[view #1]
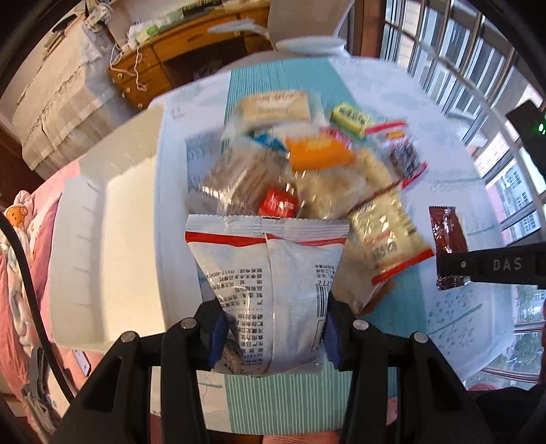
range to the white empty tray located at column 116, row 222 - 11.1 inches.
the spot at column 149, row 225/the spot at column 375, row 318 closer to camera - The spot at column 375, row 318.
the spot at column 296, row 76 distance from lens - 13.4 inches.
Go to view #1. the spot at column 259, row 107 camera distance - 10.3 inches.
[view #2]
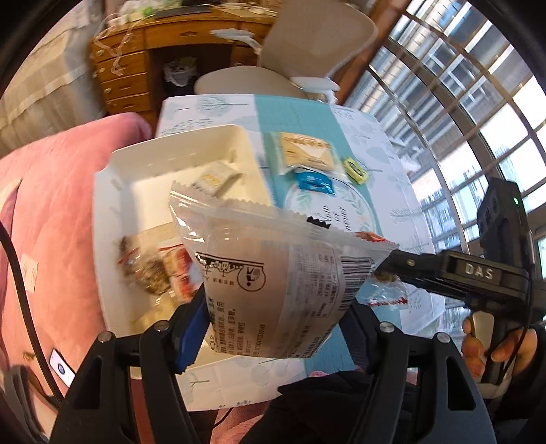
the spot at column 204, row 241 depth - 3.2 inches.
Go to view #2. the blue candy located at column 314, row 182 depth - 15.3 inches.
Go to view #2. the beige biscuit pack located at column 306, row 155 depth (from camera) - 15.0 inches.
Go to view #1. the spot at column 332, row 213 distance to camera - 7.2 inches.
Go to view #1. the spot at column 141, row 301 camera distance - 9.0 inches.
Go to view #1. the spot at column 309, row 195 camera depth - 7.5 inches.
